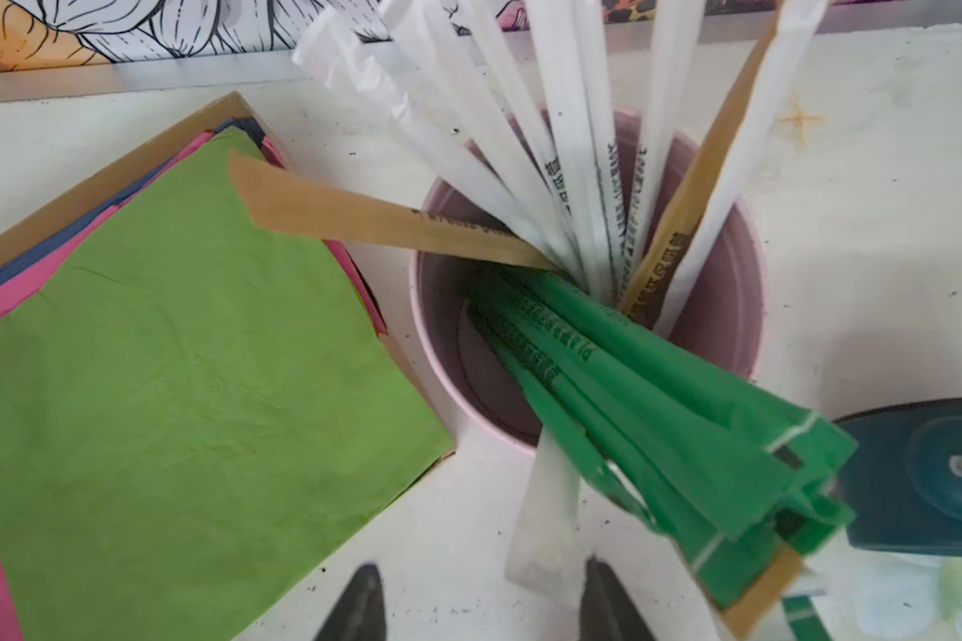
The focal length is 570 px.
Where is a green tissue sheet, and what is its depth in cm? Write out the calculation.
Location: (186, 420)
Edge pixels: (42, 290), (277, 599)
Size in pixels = √((277 - 42)² + (599 - 290)²) = 388 px
Physical size ≈ 19.3 cm
Distance from the camera = focal length · physical size / size in pixels = 570 · 19.3 / 388 = 28.4 cm
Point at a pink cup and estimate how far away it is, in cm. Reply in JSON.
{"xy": [722, 320], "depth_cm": 19.0}
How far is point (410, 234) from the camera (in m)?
0.150
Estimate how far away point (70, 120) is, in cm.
36.5
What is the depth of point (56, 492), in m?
0.273
